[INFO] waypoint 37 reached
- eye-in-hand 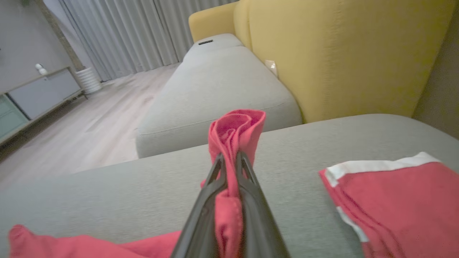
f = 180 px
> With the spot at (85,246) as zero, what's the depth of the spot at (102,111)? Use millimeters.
~1771 millimetres
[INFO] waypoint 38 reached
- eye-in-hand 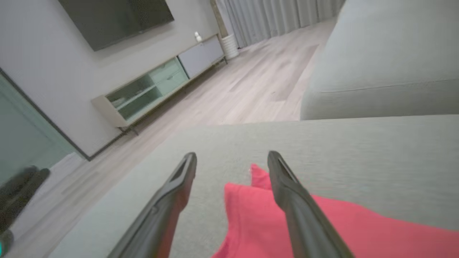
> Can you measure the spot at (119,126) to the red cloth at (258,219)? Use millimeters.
~2273 millimetres
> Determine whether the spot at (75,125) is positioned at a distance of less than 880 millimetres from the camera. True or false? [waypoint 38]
False
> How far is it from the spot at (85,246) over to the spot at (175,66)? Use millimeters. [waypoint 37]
~3444 millimetres
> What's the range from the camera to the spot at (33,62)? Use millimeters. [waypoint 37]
~2156 millimetres
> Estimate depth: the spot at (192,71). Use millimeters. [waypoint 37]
~932 millimetres
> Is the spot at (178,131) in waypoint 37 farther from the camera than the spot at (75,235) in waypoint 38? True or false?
True
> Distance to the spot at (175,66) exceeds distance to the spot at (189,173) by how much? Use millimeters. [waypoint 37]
~2876 millimetres
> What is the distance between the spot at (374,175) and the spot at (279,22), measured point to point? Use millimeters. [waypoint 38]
~3838 millimetres
